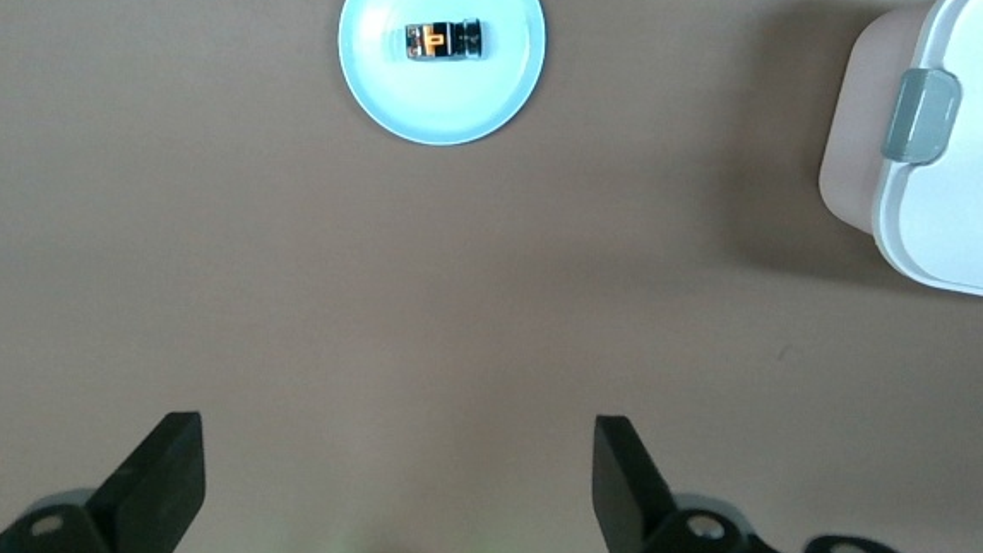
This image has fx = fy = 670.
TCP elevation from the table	0.479 m
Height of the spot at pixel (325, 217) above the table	0.000 m
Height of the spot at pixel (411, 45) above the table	0.034 m
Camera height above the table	0.628 m
